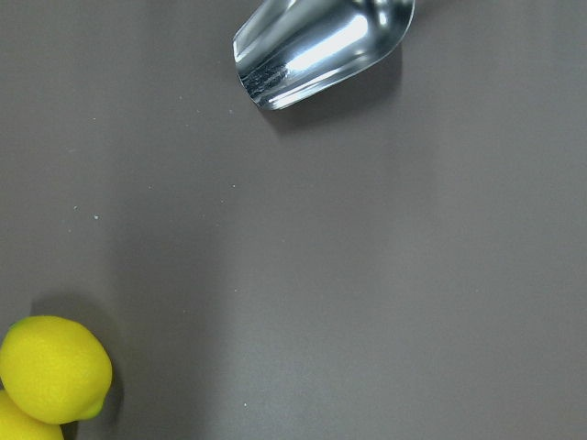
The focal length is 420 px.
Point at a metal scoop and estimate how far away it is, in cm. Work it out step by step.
Location: (321, 49)
Endpoints: (233, 55), (388, 55)
Size in pixels = 388 - 233 = 155 px
Actual size ≈ 12.0 cm
Depth = focal length * actual size / size in pixels = 420 * 12.0 / 155 = 32.5 cm
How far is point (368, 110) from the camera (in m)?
0.349
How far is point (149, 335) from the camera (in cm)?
35.0
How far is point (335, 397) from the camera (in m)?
0.346
